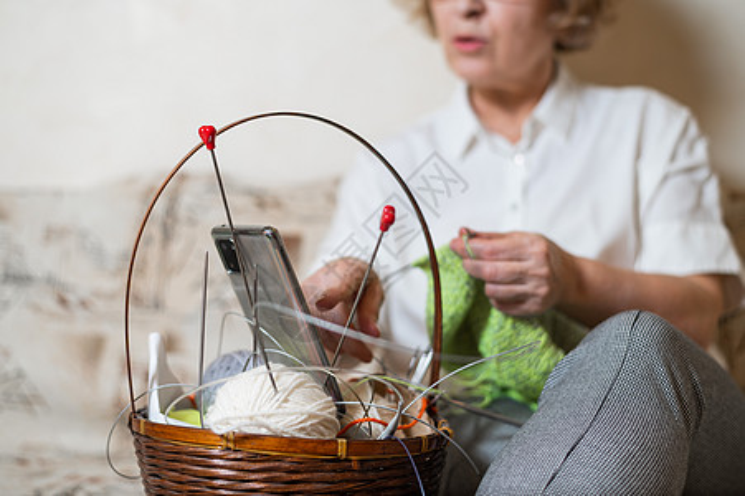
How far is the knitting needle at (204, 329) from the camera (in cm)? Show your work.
Opposite edges: (206, 252), (200, 426)
True size across the view ≈ 16.0 cm
Size in pixels = √((206 − 200)² + (426 − 252)²) = 174 px
Focal length ≈ 770 px
Depth = focal length × true size / size in pixels = 770 × 16.0 / 174 = 70.8 cm
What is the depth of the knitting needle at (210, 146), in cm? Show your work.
Opposite edges: (205, 125), (275, 393)
True size across the view ≈ 21.4 cm
Size in pixels = √((275 − 205)² + (393 − 125)²) = 277 px
Depth = focal length × true size / size in pixels = 770 × 21.4 / 277 = 59.5 cm
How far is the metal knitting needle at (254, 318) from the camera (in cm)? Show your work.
Opposite edges: (249, 270), (262, 364)
True size across the view ≈ 7.6 cm
Size in pixels = √((262 − 249)² + (364 − 270)²) = 95 px
Depth = focal length × true size / size in pixels = 770 × 7.6 / 95 = 61.6 cm
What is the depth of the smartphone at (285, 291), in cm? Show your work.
Opposite edges: (263, 226), (340, 417)
True size across the view ≈ 16.1 cm
Size in pixels = √((340 − 263)² + (417 − 226)²) = 206 px
Depth = focal length × true size / size in pixels = 770 × 16.1 / 206 = 60.2 cm
